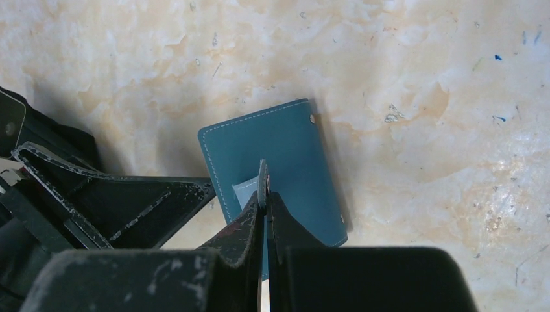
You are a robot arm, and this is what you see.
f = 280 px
- what is distance of point (163, 276) to the camera
No need to be exact.
- It's 3 cm away.
- distance point (108, 189) and point (163, 276)
No need to be exact.
- My estimate is 18 cm.
- Need to know how much deeper point (155, 56) is than point (59, 239). No need to be exact.
- That's about 10 cm.
- How much distance separates the camera from point (108, 189)? No need to be exact.
- About 18 cm.
- Find the distance between point (282, 148) and the camera. No need to be exact.
- I'd say 19 cm.
